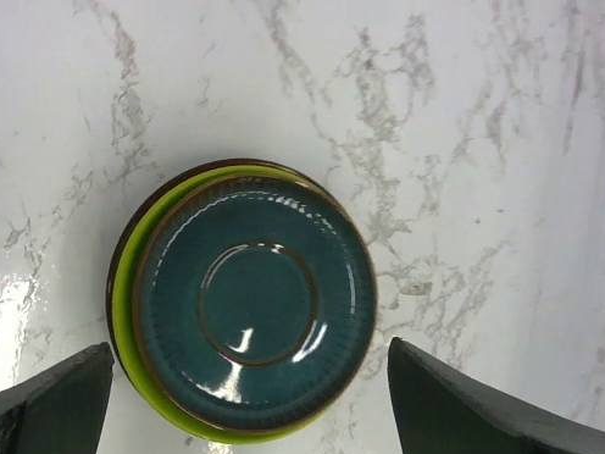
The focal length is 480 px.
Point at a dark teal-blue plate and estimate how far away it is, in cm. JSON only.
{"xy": [253, 304], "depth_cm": 26.6}
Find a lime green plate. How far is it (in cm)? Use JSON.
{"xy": [127, 327], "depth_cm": 23.7}
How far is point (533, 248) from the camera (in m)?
0.365
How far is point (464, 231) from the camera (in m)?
0.343
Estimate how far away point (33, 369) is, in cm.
25.6
